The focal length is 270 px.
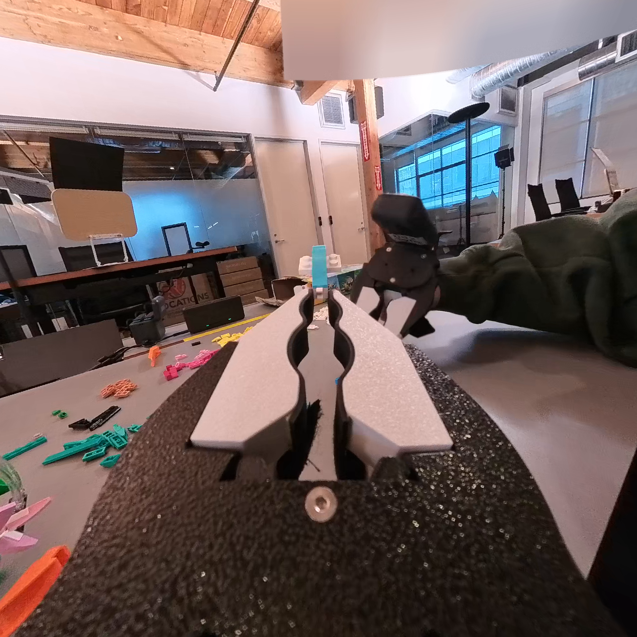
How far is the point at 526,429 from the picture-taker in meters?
0.197

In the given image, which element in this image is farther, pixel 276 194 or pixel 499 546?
pixel 276 194

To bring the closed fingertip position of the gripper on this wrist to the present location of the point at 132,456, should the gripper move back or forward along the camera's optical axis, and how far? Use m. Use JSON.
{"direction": "back", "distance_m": 0.091}

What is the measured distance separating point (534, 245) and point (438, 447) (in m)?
0.337

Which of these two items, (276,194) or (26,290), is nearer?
(26,290)

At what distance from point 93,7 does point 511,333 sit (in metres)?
4.695

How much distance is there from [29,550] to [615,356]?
0.485 metres

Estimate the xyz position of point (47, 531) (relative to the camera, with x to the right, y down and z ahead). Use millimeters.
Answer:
(-180, 141, 177)

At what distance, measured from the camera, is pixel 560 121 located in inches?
196.10

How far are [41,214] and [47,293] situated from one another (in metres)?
2.339

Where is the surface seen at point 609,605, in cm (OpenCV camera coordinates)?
(11.6, 11.5, 10.7)

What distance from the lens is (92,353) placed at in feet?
1.792

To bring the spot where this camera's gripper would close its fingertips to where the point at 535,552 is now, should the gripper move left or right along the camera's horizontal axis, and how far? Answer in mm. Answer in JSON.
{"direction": "right", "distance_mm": 38}

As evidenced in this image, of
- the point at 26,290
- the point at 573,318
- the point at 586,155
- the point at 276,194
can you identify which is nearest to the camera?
the point at 573,318

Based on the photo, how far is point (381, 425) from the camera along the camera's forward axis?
0.223 feet

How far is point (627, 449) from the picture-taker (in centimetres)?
16.9

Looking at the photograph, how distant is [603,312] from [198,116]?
4507 mm

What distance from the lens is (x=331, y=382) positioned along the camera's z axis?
0.994ft

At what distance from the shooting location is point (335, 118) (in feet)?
15.044

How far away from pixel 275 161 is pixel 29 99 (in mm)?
2687

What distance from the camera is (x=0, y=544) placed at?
0.449 ft

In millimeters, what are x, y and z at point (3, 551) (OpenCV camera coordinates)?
(-163, 121, 139)

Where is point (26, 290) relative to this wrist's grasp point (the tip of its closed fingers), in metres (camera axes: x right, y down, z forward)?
(-1.431, -0.121, 1.157)

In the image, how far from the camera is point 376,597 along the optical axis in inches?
1.56

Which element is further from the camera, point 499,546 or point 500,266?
point 500,266

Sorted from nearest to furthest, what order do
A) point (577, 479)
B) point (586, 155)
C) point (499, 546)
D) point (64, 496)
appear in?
point (499, 546) → point (577, 479) → point (64, 496) → point (586, 155)

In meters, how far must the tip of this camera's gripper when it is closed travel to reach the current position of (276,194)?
4.621
